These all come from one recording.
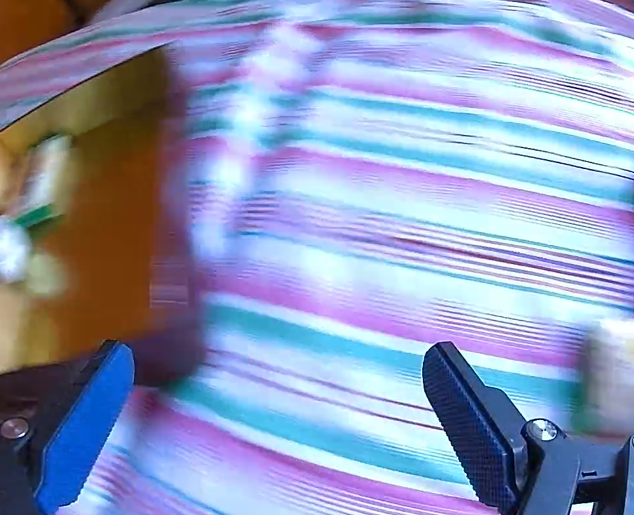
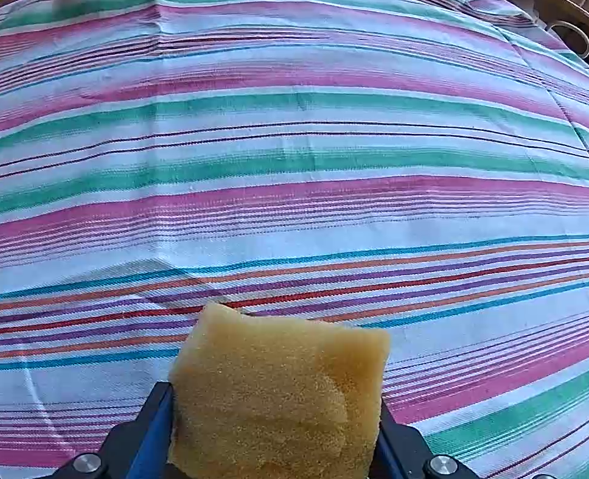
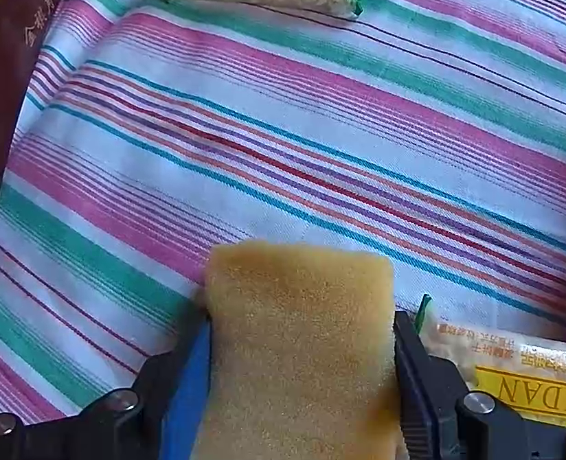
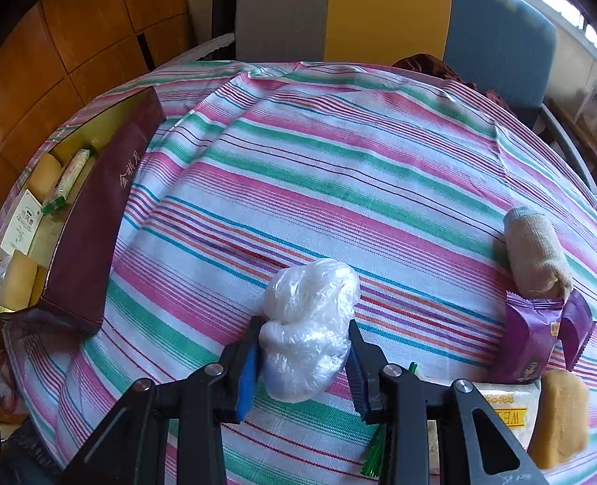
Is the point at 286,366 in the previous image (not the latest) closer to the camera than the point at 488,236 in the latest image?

yes

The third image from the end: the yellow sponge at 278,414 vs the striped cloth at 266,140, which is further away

the striped cloth

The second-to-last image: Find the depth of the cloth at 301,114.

around 0.174 m

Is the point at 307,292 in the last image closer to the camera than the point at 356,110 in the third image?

yes

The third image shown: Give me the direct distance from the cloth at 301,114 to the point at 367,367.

around 0.113 m

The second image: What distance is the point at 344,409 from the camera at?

around 0.088 m

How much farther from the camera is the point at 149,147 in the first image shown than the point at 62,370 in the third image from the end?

0.189 m

